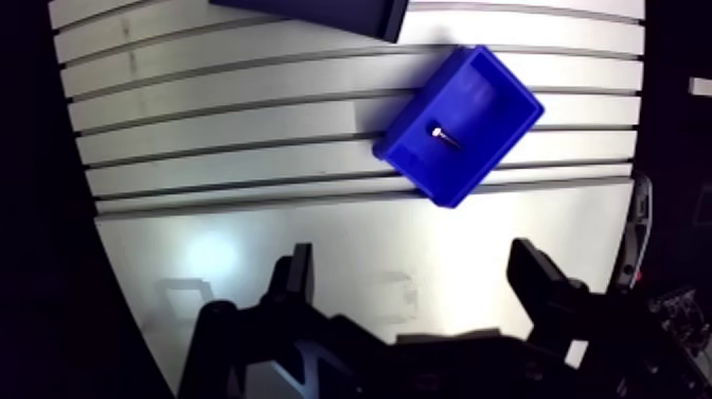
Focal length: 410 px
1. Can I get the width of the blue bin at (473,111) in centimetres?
11.6
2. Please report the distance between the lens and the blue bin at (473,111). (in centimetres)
46.1
